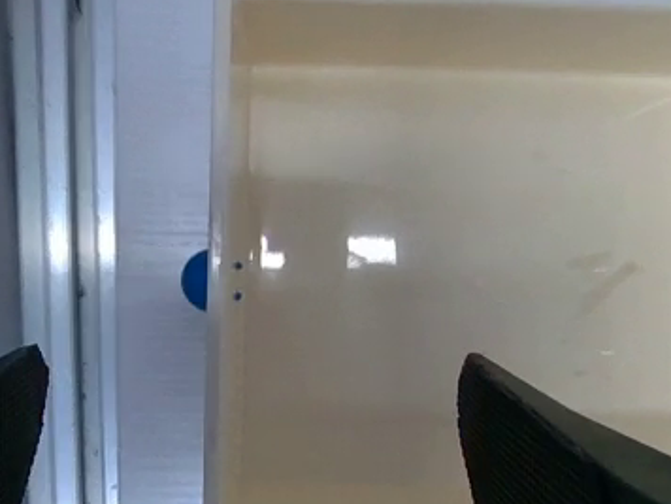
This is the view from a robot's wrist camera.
Q: Need depth of the surface at (x=313, y=38) from the camera. No need to be exact.
A: 241 millimeters
Q: The surface at (x=598, y=40) and the surface at (x=392, y=318): distance? No need to be exact.
A: 114 millimeters
Q: In the actual world, the surface at (x=321, y=70) is how far from the surface at (x=313, y=38)? No need to be exact.
A: 24 millimeters
Q: I want to know how far the surface at (x=321, y=70) is from the camera. No need to be exact.
A: 264 millimeters
Q: Report the depth value at the surface at (x=392, y=318). No need to be exact.
A: 268 millimeters
Q: In this picture, how far from the camera is the surface at (x=538, y=272)? No need to be exact.
A: 270 millimeters
Q: Report the depth value at the surface at (x=553, y=338). No need to be exact.
A: 271 millimeters
Q: Let me know the depth of the surface at (x=598, y=40). No need to be exact.
A: 245 millimeters
